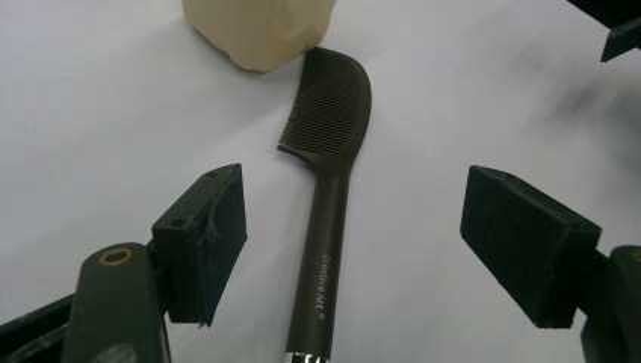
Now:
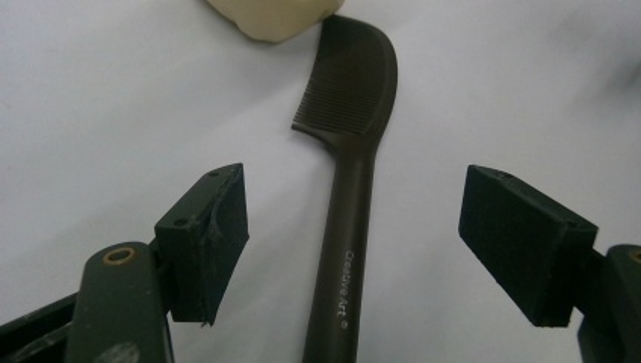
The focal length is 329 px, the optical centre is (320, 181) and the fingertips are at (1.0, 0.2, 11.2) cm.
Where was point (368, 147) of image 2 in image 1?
[344, 166]
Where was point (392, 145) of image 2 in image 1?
[366, 164]
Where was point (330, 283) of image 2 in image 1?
[310, 282]
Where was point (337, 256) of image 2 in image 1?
[316, 259]
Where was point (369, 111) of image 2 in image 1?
[346, 133]
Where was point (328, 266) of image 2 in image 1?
[309, 268]
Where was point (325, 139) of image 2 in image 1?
[307, 159]
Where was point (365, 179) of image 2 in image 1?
[341, 193]
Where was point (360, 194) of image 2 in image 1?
[336, 207]
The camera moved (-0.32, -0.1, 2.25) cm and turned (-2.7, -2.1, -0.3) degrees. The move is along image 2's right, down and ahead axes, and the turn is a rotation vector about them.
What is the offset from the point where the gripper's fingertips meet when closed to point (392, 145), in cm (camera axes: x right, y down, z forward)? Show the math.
Same point in image 1: (366, 164)
Lens distortion: small
Corrected for the turn = (366, 164) rotated by (2.7, 2.1, 0.3) degrees = (379, 149)
Disparity in x = 379 − 392 = -13 px
Pixels from centre = 379 − 320 = 59 px
Depth = (focal length × move right − pixels from centre × move ahead) / disparity = (329 × (-0.32) − 59 × 2.25) / (-13) = (-105.28 − 132.75) / (-13) = -238.03 / (-13) = 18.3 cm
Right of the camera = (x − centre x) × depth / focal length = (392 − 320) × 18.3 / 329 = 4.0 cm
Down from the camera = (y − centre y) × depth / focal length = (145 − 181) × 18.3 / 329 = -2.0 cm
Offset = (right, down, depth) − fingertips = (4.0, -2.0, 18.3) − (1.0, 0.2, 11.2) = (3.0, -2.2, 7.1) cm
Is that point where the fingertips would close? no
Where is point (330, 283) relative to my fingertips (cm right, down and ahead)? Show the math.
Same point in image 1: (310, 282)
Lens distortion: small
Corrected for the turn = (310, 282) rotated by (2.7, 2.1, 0.3) degrees = (322, 265)
Disparity in y = 265 − 283 = -18 px
Pixels from centre = 265 − 181 = 84 px
Depth = (focal length × move down − pixels from centre × move ahead) / disparity = (329 × (-0.1) − 84 × 2.25) / (-18) = (-32.9 − 189) / (-18) = -221.9 / (-18) = 12.3 cm
Right of the camera = (x − centre x) × depth / focal length = (330 − 320) × 12.3 / 329 = 0.4 cm
Down from the camera = (y − centre y) × depth / focal length = (283 − 181) × 12.3 / 329 = 3.8 cm
Offset = (right, down, depth) − fingertips = (0.4, 3.8, 12.3) − (1.0, 0.2, 11.2) = (-0.6, 3.6, 1.1) cm
Is that point where the fingertips would close? no
